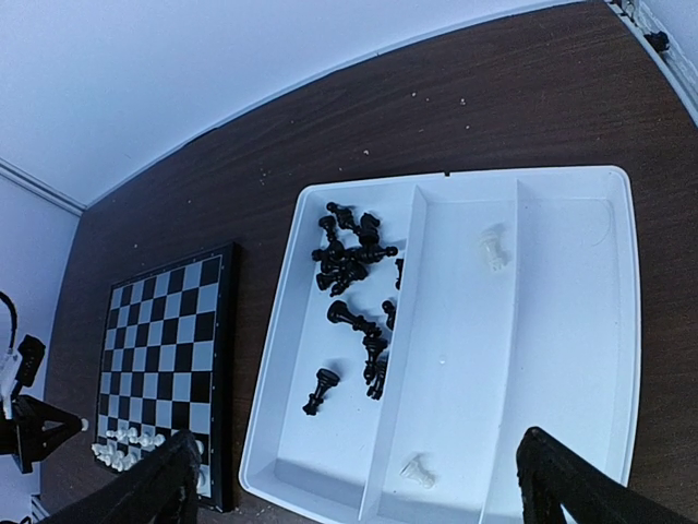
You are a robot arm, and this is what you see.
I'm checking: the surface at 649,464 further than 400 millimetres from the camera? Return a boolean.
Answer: false
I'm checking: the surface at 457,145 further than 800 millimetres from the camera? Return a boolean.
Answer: false
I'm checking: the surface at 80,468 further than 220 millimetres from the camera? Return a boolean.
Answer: true
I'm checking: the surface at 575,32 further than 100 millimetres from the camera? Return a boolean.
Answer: true
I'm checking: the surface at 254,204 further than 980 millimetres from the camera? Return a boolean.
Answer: false
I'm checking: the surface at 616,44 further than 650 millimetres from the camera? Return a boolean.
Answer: false
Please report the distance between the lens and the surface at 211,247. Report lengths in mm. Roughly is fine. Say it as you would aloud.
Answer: four hundred thirty millimetres
